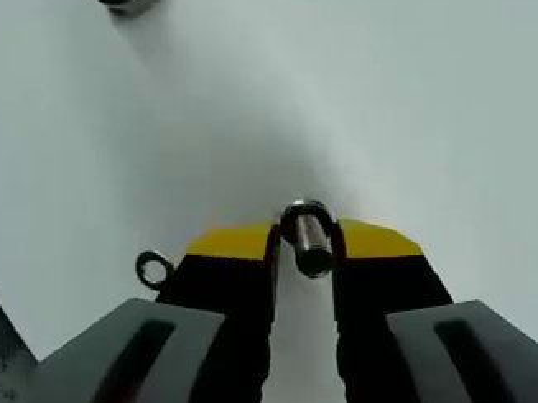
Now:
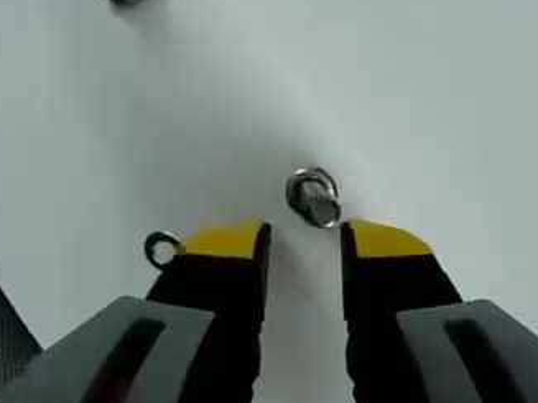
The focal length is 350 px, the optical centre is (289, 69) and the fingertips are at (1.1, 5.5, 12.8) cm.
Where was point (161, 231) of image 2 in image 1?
[152, 250]
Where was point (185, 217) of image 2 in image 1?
[178, 235]
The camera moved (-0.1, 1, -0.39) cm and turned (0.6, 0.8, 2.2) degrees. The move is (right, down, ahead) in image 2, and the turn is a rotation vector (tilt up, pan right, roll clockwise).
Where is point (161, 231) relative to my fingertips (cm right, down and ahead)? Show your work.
Match in image 1: (152, 250)
Lens distortion: too large to triangulate
Depth ≈ 13.5 cm
Right of the camera ≈ -5.7 cm
Down from the camera ≈ 7.2 cm
From the fingertips = (right, down, depth) − fingertips = (-5.7, 7.2, 13.5) − (1.1, 5.5, 12.8) = (-6.8, 1.7, 0.7) cm
Is that point where the fingertips would close? no
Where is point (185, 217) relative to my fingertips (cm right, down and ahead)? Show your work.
Match in image 1: (178, 235)
Lens distortion: too large to triangulate
Depth ≈ 13.7 cm
Right of the camera ≈ -4.5 cm
Down from the camera ≈ 6.4 cm
From the fingertips = (right, down, depth) − fingertips = (-4.5, 6.4, 13.7) − (1.1, 5.5, 12.8) = (-5.6, 0.9, 0.9) cm
Is that point where the fingertips would close? no
